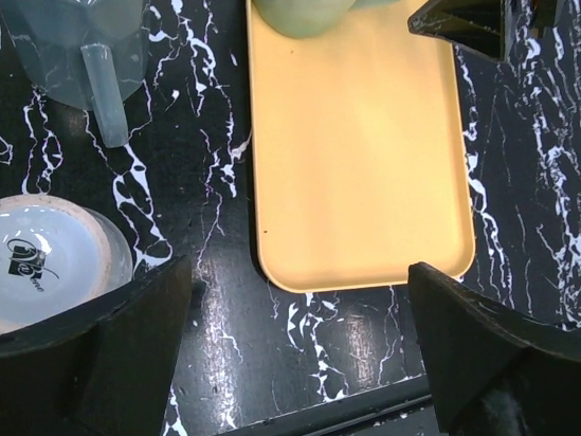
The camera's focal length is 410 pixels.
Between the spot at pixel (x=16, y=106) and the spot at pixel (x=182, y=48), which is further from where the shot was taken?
the spot at pixel (x=182, y=48)
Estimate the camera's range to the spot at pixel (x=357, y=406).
13.6 in
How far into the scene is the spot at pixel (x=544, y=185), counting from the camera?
18.4 in
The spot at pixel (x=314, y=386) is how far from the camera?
13.1 in
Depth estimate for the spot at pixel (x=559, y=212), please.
18.6 in
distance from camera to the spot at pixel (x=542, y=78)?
19.4 in
